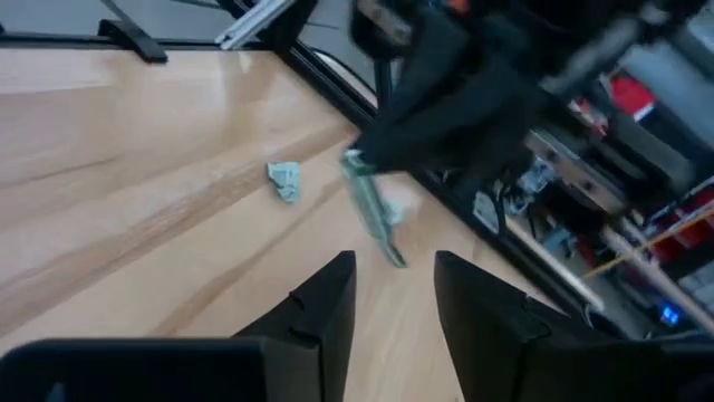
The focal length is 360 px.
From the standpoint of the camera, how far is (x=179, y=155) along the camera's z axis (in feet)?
0.92

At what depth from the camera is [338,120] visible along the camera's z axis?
51.8 centimetres

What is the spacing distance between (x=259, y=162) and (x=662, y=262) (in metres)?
2.59

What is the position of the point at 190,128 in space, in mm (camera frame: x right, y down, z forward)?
(-145, -64, 309)

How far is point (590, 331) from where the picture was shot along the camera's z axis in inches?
2.42

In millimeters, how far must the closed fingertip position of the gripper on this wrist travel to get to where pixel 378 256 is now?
243

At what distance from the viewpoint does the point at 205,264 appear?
23.0 cm

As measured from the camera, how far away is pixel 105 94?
27.8cm

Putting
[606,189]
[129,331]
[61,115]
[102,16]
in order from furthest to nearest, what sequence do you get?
[102,16], [61,115], [129,331], [606,189]

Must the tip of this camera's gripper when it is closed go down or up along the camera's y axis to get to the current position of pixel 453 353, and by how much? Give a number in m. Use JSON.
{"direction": "down", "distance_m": 0.019}

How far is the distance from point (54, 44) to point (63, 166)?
136mm

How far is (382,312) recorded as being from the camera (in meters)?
0.30

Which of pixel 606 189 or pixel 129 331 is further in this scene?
pixel 129 331

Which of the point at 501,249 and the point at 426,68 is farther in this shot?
the point at 501,249

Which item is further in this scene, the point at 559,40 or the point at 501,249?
the point at 501,249

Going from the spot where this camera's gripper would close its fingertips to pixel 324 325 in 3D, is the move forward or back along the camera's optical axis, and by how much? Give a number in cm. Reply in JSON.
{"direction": "back", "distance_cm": 4.7}

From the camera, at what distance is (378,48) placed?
8.88 inches

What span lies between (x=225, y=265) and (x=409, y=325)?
6.42 inches

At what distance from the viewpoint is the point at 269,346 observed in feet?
0.12

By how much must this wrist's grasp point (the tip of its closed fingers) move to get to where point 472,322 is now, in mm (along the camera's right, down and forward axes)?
(14, 7, -31)

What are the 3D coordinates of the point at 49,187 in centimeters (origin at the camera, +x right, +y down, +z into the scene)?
(-17.5, -0.9, 20.3)

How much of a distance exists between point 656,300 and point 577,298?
392.5cm

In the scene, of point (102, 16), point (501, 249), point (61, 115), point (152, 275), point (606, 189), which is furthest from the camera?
point (501, 249)

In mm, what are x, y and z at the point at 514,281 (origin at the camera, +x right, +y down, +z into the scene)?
(222, 112, 509)

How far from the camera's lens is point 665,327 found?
330.8 cm

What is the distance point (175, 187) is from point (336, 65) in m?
0.43

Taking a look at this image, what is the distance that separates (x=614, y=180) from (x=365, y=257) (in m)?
0.22
